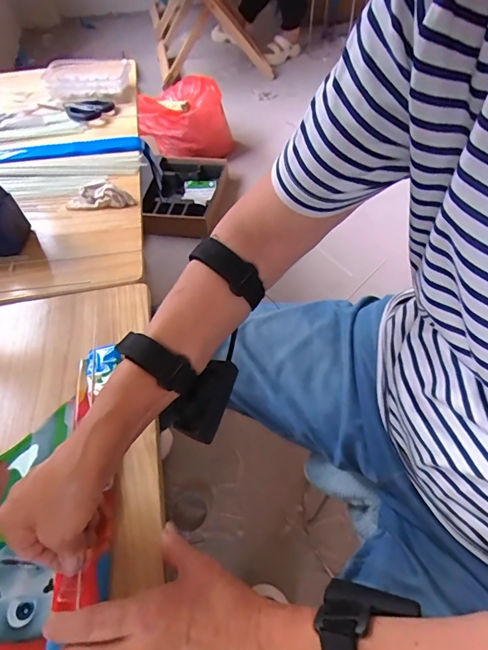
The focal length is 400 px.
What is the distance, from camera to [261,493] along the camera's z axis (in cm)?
86.7

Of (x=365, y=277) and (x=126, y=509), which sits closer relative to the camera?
(x=126, y=509)

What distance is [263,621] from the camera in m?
0.277

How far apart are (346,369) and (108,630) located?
305 mm

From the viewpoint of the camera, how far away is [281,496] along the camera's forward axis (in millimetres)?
861

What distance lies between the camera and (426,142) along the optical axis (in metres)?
0.229

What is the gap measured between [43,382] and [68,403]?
50 millimetres

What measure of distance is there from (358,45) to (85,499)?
34.5 centimetres

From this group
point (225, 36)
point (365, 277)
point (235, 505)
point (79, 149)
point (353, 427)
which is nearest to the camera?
point (353, 427)

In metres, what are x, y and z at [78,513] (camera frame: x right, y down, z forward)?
(-0.119, 0.135, 0.288)

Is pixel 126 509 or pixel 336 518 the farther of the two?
pixel 336 518

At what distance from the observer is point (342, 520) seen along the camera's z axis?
31.92 inches

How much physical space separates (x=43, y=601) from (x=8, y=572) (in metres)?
0.043

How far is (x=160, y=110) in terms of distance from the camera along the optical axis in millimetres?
1438

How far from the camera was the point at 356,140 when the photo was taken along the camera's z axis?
250 mm

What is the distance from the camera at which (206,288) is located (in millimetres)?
320

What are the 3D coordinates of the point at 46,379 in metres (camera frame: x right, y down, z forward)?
(-0.231, 0.064, 0.470)

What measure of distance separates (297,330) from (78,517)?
293 mm

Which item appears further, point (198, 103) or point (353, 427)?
point (198, 103)

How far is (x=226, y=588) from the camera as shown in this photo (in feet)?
0.992

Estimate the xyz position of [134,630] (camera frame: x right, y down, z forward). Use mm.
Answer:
(-75, 210, 276)

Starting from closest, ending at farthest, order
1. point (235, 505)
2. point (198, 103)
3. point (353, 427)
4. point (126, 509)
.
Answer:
1. point (126, 509)
2. point (353, 427)
3. point (235, 505)
4. point (198, 103)

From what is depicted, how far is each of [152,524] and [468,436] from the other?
0.285 m
